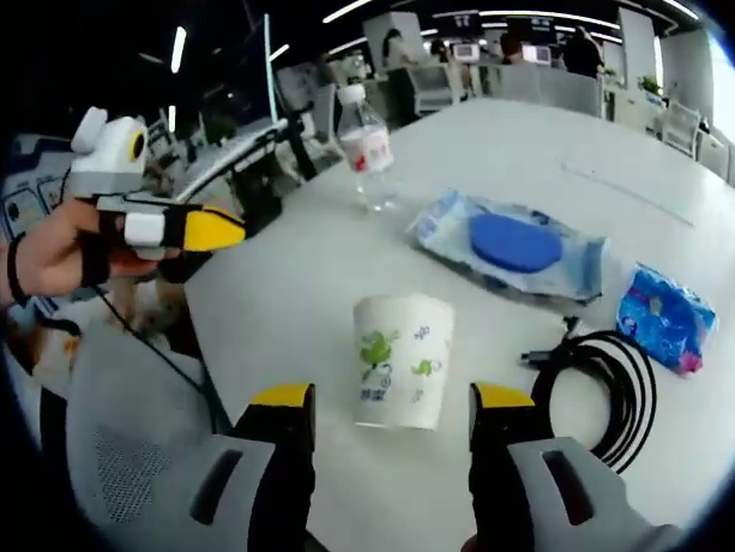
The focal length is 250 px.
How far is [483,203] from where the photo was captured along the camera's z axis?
0.281 m

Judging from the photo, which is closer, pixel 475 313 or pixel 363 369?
pixel 363 369

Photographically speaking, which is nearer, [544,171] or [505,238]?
[505,238]

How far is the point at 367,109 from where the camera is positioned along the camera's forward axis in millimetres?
267

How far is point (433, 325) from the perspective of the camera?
152 millimetres

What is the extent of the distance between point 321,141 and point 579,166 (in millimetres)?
1490

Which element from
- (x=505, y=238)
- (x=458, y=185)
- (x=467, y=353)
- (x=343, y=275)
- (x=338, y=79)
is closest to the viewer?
(x=467, y=353)

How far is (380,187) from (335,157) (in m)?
1.277

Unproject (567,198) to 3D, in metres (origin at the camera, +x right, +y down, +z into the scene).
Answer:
(0.276, -0.107, 0.260)

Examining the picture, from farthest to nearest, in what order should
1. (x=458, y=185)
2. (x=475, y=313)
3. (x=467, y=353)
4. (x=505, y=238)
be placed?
(x=458, y=185) > (x=505, y=238) > (x=475, y=313) > (x=467, y=353)

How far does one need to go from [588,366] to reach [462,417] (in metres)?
0.108

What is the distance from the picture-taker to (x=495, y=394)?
0.259 feet

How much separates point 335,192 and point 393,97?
3.384 m

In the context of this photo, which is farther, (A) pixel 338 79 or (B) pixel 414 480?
(A) pixel 338 79

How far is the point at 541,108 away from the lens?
23.33 inches

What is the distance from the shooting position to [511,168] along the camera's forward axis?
1.130 feet

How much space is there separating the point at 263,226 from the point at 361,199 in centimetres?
18.4

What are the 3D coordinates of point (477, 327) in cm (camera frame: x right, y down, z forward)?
(9.1, 4.3, 19.4)

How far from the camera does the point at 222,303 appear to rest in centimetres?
32.0

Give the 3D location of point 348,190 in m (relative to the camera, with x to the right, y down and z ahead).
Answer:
(-0.035, -0.150, 0.430)

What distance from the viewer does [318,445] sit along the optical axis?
16.2 cm

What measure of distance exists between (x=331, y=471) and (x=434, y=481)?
0.074 meters

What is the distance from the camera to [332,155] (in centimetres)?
142.9
